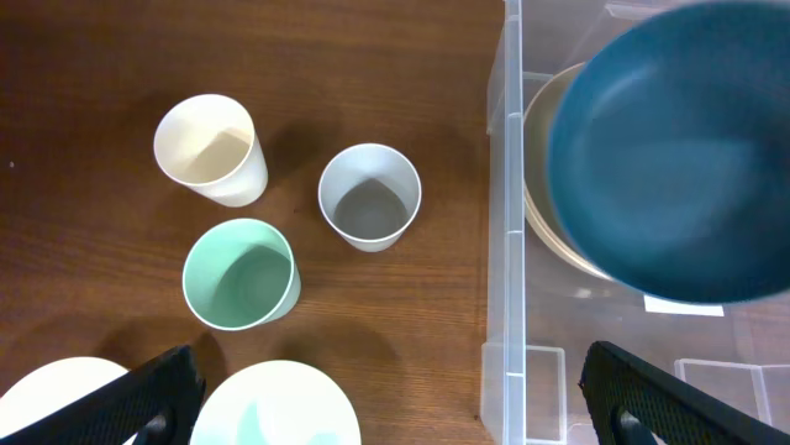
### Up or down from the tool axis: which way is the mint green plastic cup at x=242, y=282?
down

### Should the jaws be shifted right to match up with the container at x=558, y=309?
yes

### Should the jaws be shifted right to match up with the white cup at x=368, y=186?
no

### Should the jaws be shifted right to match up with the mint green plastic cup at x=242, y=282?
no

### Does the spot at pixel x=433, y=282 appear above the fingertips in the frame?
yes

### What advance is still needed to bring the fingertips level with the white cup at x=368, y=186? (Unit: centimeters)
about 27.2 cm

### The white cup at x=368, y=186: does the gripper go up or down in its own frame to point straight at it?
down

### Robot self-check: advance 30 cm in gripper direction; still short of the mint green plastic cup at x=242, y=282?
no

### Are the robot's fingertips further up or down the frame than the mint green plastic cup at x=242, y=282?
down

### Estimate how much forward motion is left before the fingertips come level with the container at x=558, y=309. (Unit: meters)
about 0.219 m

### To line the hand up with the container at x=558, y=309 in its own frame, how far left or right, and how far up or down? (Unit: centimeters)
right: 14.6 cm, down: 15.6 cm

